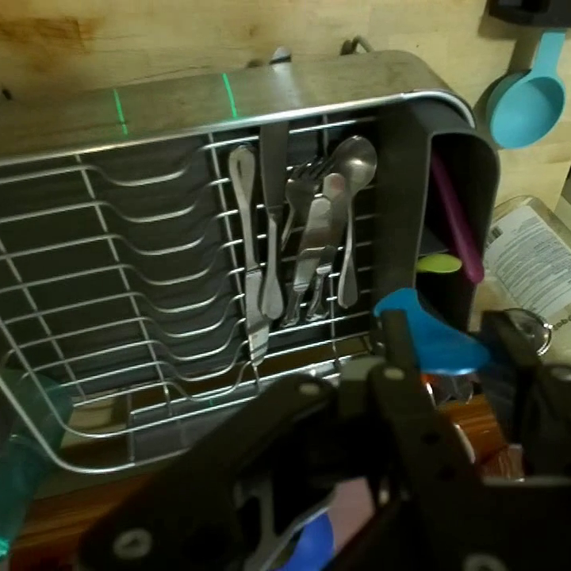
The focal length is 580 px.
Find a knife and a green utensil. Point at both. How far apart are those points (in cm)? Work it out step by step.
Knife: pixel (273, 139), depth ≈ 42.4 cm
Green utensil: pixel (438, 262), depth ≈ 41.9 cm
Offset in the image plane ≈ 15.0 cm
Depth offset = 42.4 - 41.9 = 0.5 cm
Distance = sqrt(offset in the image plane^2 + depth offset^2) = sqrt(15.0^2 + 0.5^2) = 15.0 cm
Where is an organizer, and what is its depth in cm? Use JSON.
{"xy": [68, 219], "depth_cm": 42.8}
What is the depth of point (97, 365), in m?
0.530
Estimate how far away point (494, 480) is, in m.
0.097
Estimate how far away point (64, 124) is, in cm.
33.2
